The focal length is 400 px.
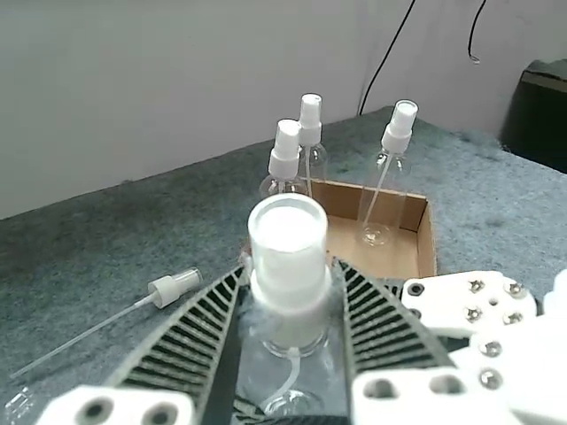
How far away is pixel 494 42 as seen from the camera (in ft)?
2.894

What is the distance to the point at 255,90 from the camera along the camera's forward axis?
633 millimetres

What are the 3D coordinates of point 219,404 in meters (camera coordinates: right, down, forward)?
(-0.014, 0.041, 0.088)

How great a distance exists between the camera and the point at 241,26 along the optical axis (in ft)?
1.831

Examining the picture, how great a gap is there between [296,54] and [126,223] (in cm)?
36.7

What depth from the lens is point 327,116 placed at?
0.753 m

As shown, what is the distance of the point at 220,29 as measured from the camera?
545 millimetres

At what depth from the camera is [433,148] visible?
69.9cm

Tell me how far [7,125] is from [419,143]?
613 mm

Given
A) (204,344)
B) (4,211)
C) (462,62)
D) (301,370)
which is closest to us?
(204,344)

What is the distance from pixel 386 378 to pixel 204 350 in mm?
42

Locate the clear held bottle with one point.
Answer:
(284,333)

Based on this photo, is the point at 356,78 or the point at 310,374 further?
the point at 356,78

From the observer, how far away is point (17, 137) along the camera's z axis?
0.485 m

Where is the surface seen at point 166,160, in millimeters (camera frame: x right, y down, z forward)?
(-182, -83, 619)

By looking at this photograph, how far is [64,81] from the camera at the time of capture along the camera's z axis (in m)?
0.478

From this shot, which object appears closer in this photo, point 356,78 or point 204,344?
point 204,344

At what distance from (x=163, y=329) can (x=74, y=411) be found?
2.8 cm
